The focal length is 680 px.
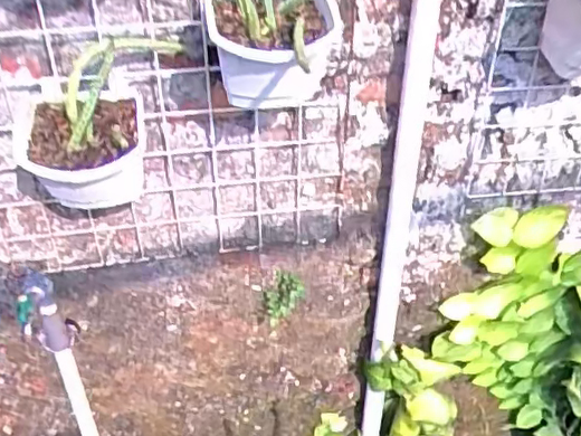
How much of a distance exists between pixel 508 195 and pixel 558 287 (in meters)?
0.242

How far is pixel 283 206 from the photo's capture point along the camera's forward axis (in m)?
0.940

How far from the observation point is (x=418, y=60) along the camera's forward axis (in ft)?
2.820

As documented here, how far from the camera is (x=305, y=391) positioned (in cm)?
118.9

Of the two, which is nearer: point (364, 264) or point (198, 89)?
point (198, 89)

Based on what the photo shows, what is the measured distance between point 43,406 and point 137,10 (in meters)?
0.681

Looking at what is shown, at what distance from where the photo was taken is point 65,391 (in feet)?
3.562

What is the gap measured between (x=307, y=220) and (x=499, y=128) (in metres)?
0.303

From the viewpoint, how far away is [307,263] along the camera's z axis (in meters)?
1.003

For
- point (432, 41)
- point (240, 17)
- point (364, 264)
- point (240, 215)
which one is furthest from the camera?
point (364, 264)

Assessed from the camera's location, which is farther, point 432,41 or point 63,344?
point 63,344

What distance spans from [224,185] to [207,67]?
0.180 metres

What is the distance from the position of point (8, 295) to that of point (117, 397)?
0.265 metres

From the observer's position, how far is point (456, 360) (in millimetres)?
1181

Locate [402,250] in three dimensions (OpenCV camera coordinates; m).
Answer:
(0.175, 0.051, 1.048)

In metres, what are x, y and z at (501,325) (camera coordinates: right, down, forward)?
(0.365, 0.187, 1.155)

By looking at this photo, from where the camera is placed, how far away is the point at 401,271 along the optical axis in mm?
1072

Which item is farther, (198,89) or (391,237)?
(391,237)

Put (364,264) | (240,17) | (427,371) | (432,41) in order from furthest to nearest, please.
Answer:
1. (427,371)
2. (364,264)
3. (432,41)
4. (240,17)

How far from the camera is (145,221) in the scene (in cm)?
92.6

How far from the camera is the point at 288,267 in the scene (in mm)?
1002

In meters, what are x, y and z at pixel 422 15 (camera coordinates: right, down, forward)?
(0.162, -0.248, 0.821)

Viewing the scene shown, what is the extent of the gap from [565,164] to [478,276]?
225mm
